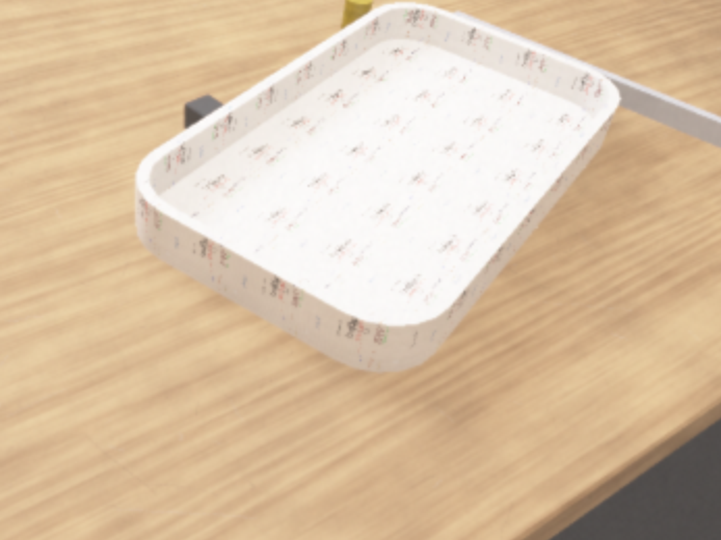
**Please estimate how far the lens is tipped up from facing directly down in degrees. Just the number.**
49

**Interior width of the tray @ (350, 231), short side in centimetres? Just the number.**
19.7

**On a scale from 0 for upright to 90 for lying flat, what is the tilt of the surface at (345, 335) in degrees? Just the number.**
0

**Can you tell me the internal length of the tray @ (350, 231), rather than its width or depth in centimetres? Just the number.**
35.1

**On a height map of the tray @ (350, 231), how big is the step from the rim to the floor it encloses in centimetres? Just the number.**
3.0

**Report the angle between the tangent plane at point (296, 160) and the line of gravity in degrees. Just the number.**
90

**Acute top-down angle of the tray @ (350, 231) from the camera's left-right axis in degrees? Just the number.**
59

